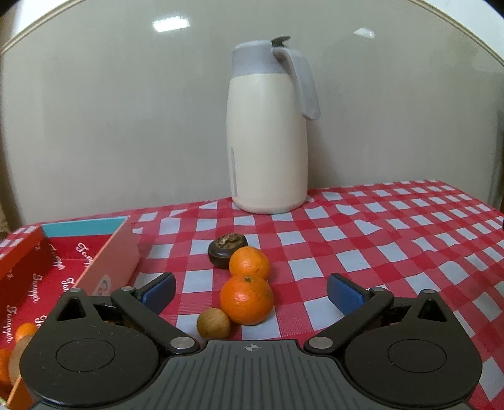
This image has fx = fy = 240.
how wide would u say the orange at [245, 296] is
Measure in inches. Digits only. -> 1.6
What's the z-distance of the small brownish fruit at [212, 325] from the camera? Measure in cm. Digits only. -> 15.2
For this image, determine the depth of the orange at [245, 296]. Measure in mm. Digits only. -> 164
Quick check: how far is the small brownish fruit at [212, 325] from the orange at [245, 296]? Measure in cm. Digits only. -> 3.2
